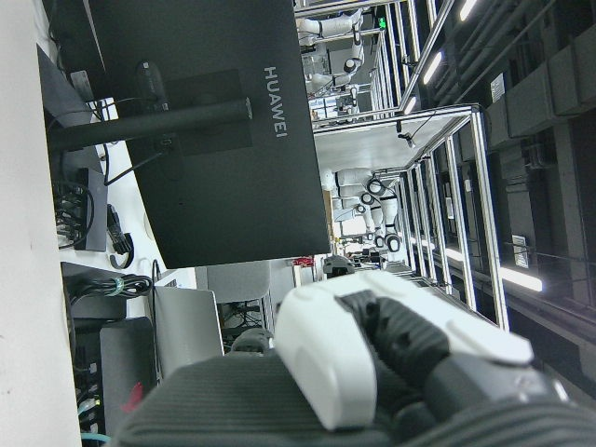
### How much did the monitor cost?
Can't tell from the photo.

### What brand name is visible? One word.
Huawei

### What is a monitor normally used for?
It is used to display images and text from a computer.

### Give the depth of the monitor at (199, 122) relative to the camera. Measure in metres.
0.653

